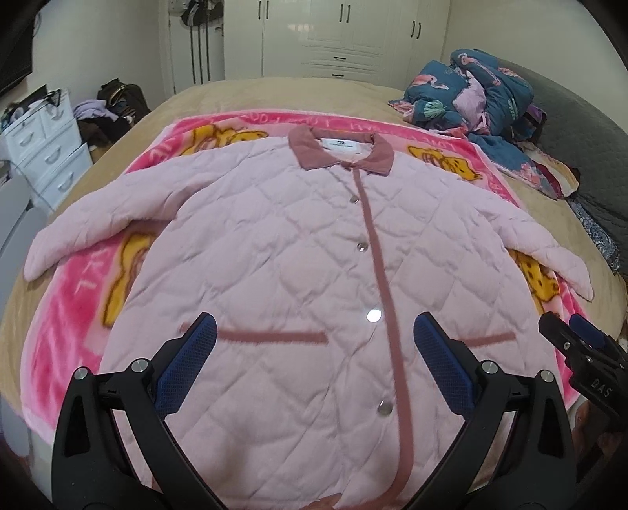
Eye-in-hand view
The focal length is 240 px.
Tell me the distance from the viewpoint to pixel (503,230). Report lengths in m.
Close to 0.344m.

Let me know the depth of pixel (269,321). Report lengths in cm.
It's about 22.5cm away.

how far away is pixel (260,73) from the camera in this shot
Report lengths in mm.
Looks like 1977mm.

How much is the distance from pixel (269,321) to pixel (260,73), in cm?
I get 263.0cm.

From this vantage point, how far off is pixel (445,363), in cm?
Roughly 7.6cm.

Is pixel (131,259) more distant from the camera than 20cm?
Yes.

